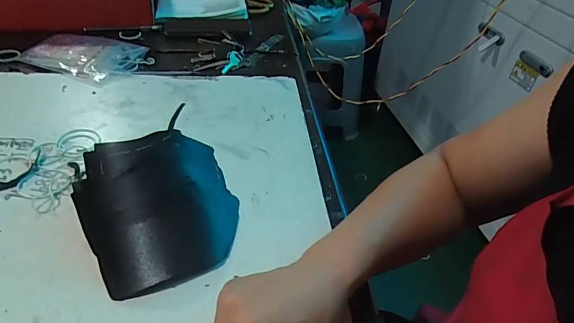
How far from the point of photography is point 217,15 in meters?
0.80

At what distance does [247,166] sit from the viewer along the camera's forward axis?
1.544 ft

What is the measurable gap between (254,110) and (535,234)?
0.41 metres

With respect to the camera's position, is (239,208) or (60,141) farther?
(60,141)

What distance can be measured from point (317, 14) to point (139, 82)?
1.00 meters

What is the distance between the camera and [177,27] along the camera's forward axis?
0.76 m

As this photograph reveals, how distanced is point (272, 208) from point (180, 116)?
20.3 cm

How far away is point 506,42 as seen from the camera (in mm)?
1112

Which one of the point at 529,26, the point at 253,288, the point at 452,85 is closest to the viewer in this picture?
the point at 253,288

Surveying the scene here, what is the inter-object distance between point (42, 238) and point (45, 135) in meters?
0.17

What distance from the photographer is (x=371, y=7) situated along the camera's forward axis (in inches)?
94.68

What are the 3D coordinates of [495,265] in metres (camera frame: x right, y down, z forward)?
(0.127, 0.063, 0.240)

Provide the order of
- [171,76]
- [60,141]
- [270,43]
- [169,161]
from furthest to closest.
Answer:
[270,43]
[171,76]
[60,141]
[169,161]

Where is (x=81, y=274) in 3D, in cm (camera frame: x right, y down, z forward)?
(-18.1, 9.9, 34.6)

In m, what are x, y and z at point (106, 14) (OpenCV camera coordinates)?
(-0.336, -0.273, 0.732)

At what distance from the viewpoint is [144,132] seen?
0.52m

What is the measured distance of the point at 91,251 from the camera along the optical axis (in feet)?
1.19

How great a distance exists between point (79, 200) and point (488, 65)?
1.18 metres

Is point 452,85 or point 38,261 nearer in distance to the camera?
point 38,261

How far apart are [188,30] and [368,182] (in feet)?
3.53

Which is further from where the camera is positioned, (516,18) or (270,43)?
(516,18)

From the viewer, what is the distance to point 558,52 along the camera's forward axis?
956 mm

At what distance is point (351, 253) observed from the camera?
0.30 metres
